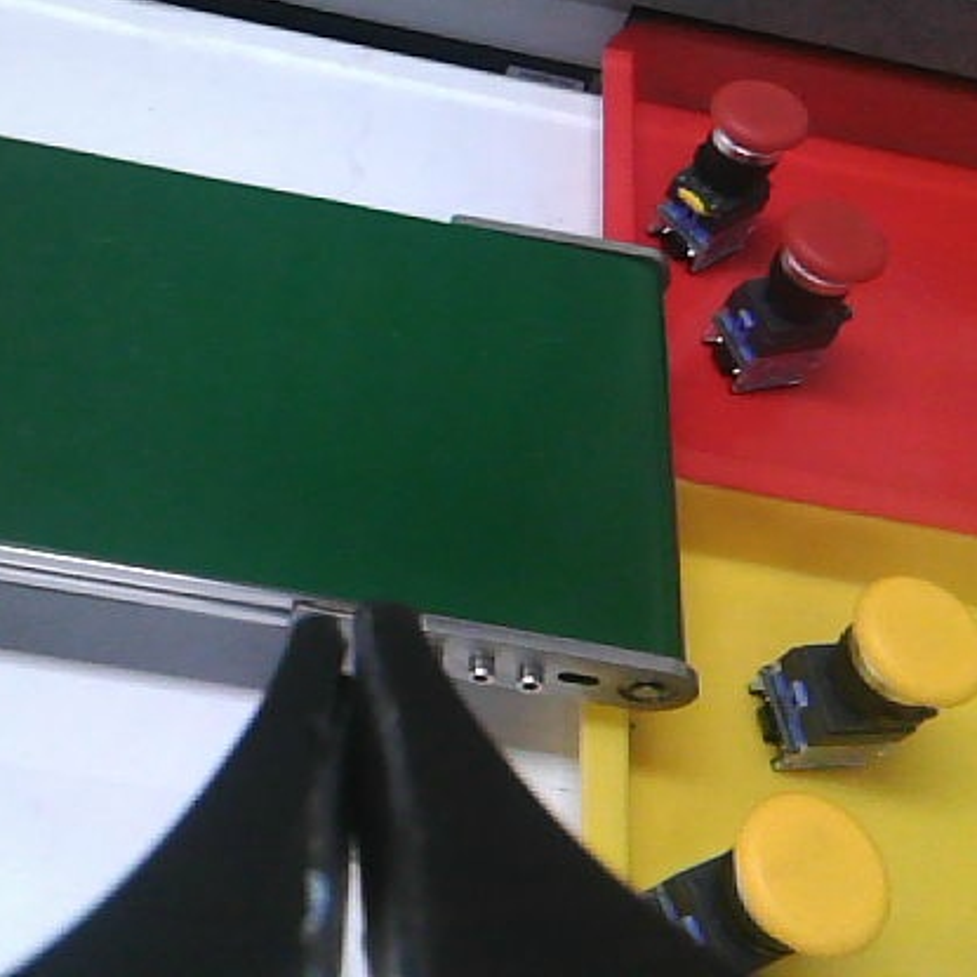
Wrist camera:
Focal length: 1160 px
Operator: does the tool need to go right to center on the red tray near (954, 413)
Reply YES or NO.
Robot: YES
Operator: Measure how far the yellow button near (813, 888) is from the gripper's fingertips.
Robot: Distance from the claw tips to the yellow button near (813, 888) is estimated at 21 cm.
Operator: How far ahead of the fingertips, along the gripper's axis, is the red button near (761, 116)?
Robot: Depth-wise, along the approach, the red button near (761, 116) lies in front of the fingers by 36 cm.
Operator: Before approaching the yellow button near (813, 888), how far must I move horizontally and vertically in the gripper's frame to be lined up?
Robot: The alignment correction needed for the yellow button near (813, 888) in the gripper's frame is 11 cm right and 14 cm down.
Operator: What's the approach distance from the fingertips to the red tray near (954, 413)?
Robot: Looking down the gripper's axis, the fingertips are behind the red tray near (954, 413) by 34 cm.
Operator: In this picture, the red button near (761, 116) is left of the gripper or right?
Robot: To grasp the red button near (761, 116), the jaws have to slide right.
